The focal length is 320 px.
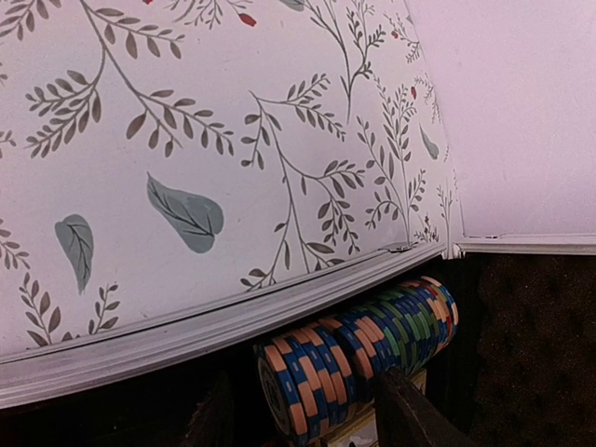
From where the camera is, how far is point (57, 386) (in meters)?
0.048

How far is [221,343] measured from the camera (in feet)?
0.242

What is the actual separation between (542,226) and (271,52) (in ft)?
0.665

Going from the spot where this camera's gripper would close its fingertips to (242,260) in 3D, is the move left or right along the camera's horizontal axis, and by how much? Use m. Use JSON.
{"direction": "left", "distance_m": 0.022}

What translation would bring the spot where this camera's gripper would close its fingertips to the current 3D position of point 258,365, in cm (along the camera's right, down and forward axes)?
(-1.5, -0.5, 0.3)

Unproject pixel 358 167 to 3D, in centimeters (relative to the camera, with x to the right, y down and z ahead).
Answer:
(2.9, -2.7, 15.4)

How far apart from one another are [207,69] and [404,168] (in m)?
0.123

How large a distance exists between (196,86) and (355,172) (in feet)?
0.278

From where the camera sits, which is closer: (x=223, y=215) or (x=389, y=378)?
(x=389, y=378)

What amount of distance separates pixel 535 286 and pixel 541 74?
0.448 feet

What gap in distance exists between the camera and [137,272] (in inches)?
3.61

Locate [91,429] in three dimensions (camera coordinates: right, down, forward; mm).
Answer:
(-65, 65, 69)

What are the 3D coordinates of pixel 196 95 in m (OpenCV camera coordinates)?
(-0.038, -0.046, 0.105)

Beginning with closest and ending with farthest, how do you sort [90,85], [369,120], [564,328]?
[90,85], [564,328], [369,120]

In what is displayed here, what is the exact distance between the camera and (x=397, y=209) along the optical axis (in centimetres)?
17.2

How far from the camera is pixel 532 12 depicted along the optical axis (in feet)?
0.445

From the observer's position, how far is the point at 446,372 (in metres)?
0.132

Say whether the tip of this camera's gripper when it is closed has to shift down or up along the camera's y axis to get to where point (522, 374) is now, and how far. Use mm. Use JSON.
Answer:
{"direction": "down", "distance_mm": 27}

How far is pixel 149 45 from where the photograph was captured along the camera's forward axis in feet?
0.307

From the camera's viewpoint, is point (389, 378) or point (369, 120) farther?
point (369, 120)

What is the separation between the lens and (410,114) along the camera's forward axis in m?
0.187

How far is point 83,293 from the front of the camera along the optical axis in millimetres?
80

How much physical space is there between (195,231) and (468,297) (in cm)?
13.0

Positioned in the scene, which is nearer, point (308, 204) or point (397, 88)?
point (308, 204)

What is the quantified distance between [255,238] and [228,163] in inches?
1.17

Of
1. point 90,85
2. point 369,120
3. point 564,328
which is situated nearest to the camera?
point 90,85

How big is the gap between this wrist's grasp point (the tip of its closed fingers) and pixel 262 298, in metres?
0.033
